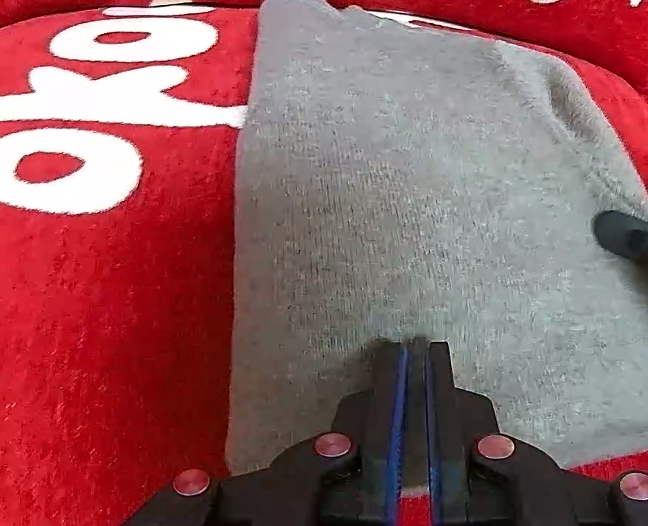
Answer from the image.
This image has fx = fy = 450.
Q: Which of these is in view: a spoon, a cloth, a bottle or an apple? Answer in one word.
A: Cloth
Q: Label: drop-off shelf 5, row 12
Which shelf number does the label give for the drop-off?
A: Shelf 5
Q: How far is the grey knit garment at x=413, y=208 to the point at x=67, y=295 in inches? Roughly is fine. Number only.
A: 6
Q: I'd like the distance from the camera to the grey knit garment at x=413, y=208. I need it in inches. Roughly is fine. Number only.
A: 6
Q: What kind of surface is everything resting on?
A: It is a soft red fabric with white lettering on it.
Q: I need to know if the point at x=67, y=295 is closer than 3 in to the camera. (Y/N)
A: N
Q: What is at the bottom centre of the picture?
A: It is a black gripper with its two fingers close together.
